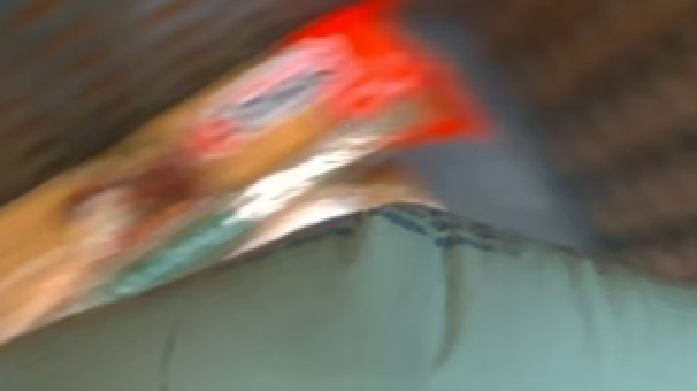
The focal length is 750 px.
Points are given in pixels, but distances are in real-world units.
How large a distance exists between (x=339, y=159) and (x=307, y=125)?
0.020 metres

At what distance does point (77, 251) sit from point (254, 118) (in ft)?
0.305

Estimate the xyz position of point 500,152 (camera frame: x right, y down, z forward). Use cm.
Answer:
(7.7, -2.2, 38.1)

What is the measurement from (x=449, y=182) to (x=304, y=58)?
102 mm

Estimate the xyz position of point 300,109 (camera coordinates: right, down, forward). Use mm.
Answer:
(-21, -37, 325)

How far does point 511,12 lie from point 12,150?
21.4 cm

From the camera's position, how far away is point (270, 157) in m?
0.322

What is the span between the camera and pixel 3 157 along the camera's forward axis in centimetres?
26.7

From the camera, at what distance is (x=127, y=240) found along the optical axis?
0.315 m

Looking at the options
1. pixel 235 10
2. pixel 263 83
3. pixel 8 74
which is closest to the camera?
pixel 8 74

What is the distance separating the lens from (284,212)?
0.321 meters

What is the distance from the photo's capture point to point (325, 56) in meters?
0.329

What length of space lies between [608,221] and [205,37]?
21.0 cm

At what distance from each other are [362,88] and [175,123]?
0.082 m

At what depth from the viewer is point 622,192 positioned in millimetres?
339

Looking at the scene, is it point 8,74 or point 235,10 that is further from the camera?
point 235,10

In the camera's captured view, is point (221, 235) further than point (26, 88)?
Yes

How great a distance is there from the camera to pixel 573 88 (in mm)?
327

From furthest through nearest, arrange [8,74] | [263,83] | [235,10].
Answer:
1. [263,83]
2. [235,10]
3. [8,74]

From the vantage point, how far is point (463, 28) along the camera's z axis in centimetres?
37.5

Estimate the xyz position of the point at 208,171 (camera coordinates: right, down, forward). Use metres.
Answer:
(-0.060, -0.010, 0.320)

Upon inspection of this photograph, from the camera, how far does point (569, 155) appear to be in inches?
14.18

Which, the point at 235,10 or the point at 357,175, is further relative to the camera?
the point at 357,175
